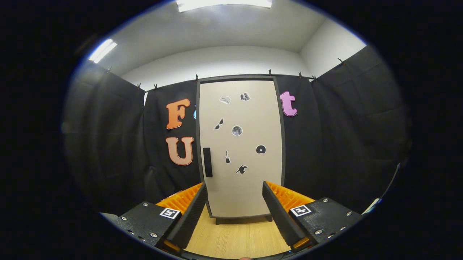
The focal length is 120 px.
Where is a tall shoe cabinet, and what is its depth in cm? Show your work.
Pixel: (240, 148)
Opposite edges: (200, 150), (284, 142)
Size in pixels = √((284 − 200)² + (150 − 142)²) = 84 px
Real size ≈ 36.7 cm
Distance from the camera = focal length × real size ÷ size in pixels = 120 × 36.7 ÷ 84 = 52.4 cm
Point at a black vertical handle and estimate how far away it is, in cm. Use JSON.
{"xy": [207, 161], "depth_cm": 47.7}
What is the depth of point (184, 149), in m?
1.002
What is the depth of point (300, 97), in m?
1.176
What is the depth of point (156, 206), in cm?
6.7
